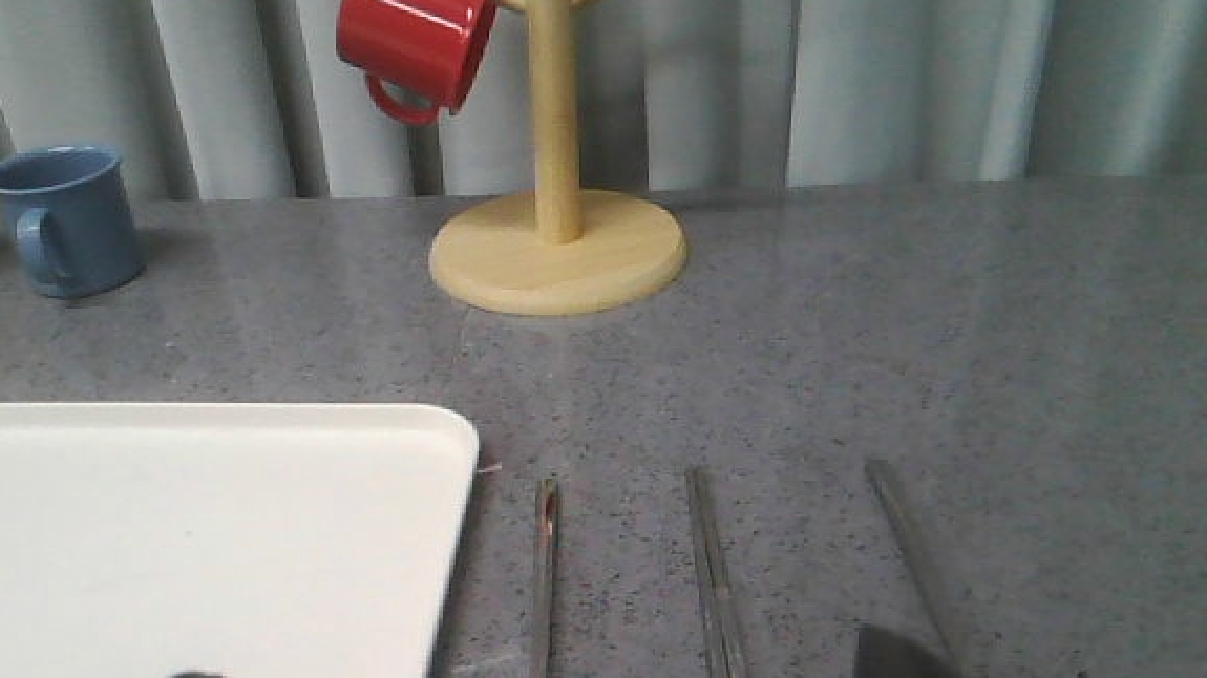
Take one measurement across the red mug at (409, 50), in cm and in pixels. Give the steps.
True size ~ 7.4 cm
Edges: (339, 50), (483, 50)
Size in the image = 483 - 339 = 144 px
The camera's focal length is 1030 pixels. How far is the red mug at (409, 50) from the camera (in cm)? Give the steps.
Depth = focal length * true size / size in the image = 1030 * 7.4 / 144 = 52.9 cm
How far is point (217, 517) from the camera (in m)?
0.419
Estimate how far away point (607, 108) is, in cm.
68.5
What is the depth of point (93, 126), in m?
0.701
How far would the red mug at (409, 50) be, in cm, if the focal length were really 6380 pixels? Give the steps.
Depth = focal length * true size / size in the image = 6380 * 7.4 / 144 = 327.9 cm
